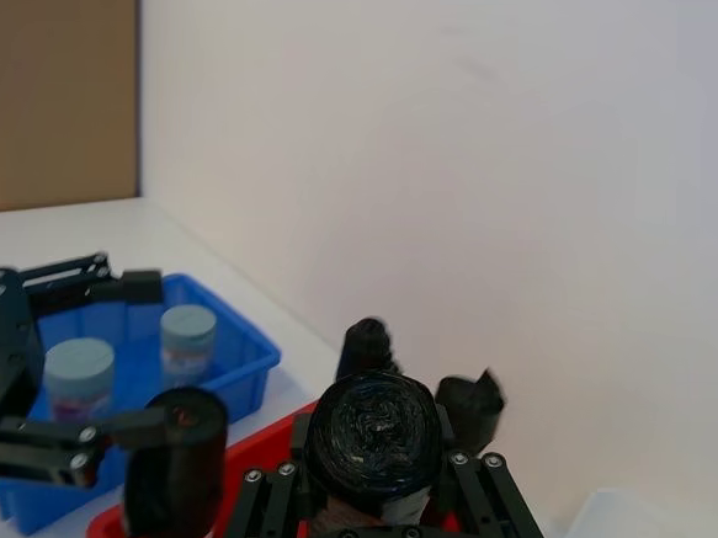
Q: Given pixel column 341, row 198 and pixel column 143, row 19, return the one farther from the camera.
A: Pixel column 143, row 19
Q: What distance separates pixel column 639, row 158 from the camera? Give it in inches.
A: 13.4 in
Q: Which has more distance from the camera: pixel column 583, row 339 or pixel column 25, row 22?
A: Pixel column 25, row 22
